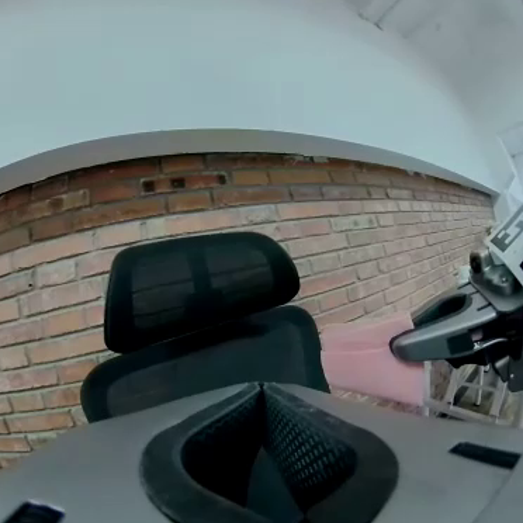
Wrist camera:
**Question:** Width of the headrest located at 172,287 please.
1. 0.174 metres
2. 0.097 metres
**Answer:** 1. 0.174 metres

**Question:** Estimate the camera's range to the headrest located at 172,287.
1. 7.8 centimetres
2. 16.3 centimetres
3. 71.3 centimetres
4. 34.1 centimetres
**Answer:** 4. 34.1 centimetres

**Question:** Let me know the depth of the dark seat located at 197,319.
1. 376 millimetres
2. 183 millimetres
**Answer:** 1. 376 millimetres

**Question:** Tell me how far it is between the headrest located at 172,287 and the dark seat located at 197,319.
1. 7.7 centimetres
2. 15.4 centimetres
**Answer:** 1. 7.7 centimetres

